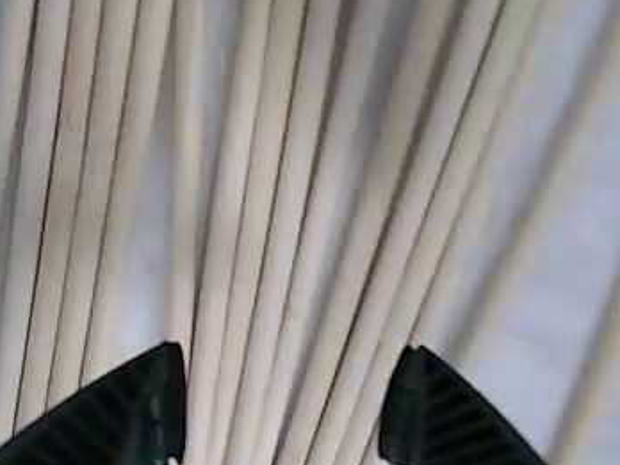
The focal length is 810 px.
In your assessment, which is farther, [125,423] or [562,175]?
[562,175]

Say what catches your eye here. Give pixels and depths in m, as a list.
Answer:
- chopsticks [326,187]: 0.158 m

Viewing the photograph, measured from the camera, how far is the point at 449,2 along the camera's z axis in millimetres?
154

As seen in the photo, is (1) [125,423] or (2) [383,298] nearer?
(1) [125,423]

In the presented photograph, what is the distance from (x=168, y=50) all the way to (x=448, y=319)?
0.08 meters

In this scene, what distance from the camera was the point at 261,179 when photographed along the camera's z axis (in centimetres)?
15.6

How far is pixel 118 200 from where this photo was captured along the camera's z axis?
153mm

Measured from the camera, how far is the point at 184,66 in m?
0.15

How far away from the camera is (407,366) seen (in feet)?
0.42

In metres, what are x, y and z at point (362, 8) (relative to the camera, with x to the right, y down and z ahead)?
(0.009, -0.041, 0.152)

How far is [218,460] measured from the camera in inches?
6.66

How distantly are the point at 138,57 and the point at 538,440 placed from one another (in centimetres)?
11.8

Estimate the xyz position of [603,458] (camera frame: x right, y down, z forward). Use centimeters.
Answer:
(6.4, 5.0, 18.7)

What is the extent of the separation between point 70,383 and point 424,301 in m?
0.07

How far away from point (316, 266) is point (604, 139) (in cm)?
6.0

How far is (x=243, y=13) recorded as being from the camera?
15.0 cm

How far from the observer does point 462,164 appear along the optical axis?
16.2cm
